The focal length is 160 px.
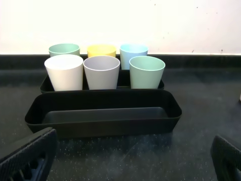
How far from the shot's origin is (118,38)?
0.463 meters

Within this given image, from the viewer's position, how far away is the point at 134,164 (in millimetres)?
239

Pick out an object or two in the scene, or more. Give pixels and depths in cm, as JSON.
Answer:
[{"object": "tray", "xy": [102, 125], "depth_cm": 26.0}]

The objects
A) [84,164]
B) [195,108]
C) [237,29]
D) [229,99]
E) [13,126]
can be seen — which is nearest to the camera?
[84,164]

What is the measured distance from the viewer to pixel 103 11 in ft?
1.390

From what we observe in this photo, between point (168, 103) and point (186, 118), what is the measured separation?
4.8 cm

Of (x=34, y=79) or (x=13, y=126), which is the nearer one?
(x=13, y=126)

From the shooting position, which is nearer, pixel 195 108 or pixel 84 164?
pixel 84 164

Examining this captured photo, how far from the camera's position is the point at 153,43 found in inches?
18.91

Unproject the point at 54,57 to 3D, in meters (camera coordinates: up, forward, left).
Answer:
(0.069, 0.350, 0.140)

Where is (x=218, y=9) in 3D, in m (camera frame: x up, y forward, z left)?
(0.228, 0.448, -0.277)

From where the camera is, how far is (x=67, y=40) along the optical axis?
1.488 ft

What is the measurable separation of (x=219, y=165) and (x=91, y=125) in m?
0.204

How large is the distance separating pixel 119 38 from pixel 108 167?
0.347 m

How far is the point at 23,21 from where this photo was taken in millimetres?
421

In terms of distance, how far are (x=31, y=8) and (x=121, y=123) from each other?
368 millimetres

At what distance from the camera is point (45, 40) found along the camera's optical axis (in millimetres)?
449

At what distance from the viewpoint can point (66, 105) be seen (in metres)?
0.328
